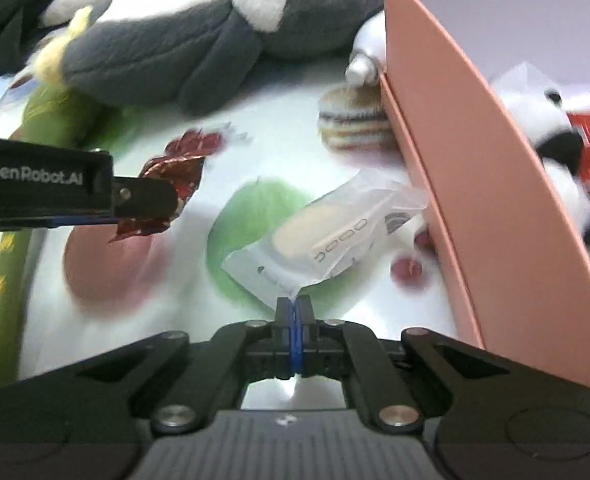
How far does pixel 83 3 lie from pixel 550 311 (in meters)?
0.693

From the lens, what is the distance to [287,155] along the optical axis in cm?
28.1

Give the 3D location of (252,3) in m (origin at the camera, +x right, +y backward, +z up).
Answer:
(-0.034, -0.263, 0.189)

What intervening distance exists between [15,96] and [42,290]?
35.8 centimetres

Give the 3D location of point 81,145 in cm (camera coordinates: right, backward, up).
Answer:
(-21.1, -32.6, 9.0)

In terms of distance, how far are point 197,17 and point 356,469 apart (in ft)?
1.024

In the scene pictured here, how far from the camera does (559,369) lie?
0.093 metres

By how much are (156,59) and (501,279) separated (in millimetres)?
278

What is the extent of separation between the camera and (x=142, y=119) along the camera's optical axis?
1.074 ft

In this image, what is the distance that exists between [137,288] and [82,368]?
0.184 meters

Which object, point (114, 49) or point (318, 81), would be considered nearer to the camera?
point (114, 49)

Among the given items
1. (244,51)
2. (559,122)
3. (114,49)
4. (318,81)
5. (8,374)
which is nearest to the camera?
(559,122)

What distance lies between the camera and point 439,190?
195 mm

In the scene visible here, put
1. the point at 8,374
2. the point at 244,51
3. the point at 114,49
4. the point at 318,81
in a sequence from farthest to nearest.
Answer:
the point at 318,81 > the point at 244,51 > the point at 114,49 > the point at 8,374

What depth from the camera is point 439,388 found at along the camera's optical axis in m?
0.069

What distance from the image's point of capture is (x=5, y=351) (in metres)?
0.208

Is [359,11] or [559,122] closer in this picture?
[559,122]

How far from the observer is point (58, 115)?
0.292 metres

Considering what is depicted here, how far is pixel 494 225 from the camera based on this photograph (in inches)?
5.29

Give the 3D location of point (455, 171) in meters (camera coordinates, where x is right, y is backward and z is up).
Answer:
(0.076, -0.167, 0.031)

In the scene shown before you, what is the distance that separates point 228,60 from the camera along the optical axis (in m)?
0.287

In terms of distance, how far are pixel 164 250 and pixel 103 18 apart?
214 millimetres
